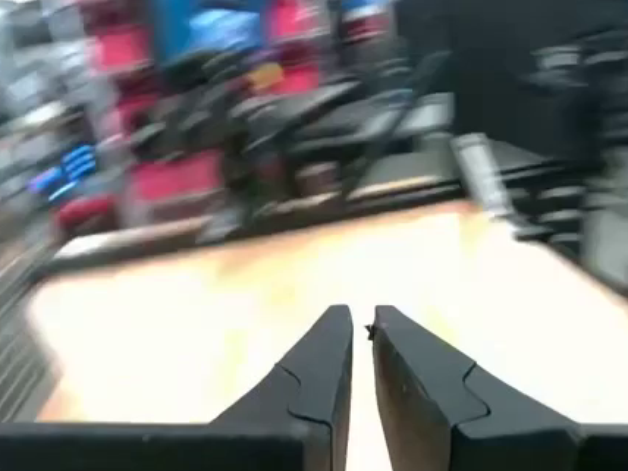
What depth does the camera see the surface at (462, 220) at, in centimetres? ~74.0 cm.
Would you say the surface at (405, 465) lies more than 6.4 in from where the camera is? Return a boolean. False
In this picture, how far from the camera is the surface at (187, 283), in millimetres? ~689 mm.
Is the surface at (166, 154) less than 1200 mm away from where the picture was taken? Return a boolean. True
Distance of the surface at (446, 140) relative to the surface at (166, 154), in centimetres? ~47.0 cm.
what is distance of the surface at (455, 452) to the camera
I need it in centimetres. ~6.2 cm.
